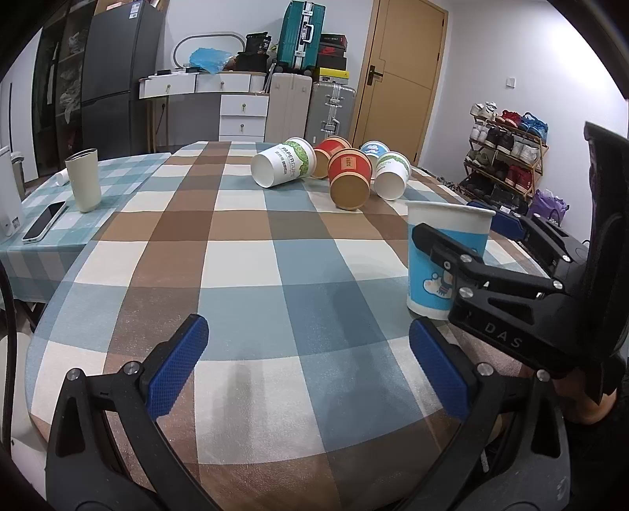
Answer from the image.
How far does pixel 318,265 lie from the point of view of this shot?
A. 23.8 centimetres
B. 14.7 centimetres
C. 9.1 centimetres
A

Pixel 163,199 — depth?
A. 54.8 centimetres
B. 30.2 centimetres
B

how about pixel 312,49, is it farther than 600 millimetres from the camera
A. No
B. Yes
B

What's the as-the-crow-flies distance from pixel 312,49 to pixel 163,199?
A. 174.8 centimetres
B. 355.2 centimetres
A

